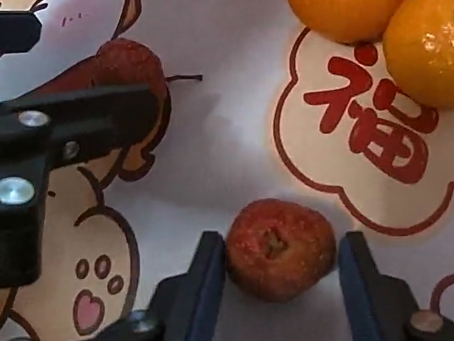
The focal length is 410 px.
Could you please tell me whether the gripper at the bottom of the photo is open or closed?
Its fingers are apart, with a round object between them.
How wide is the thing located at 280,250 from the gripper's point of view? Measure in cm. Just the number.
3.1
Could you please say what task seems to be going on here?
A gripper seems to be picking up or placing a small reddish fruit on a patterned surface.
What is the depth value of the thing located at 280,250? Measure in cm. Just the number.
10.7
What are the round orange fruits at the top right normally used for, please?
Eating
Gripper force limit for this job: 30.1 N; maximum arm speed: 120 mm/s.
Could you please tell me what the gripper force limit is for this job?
The gripper force limit is 30.1 N.
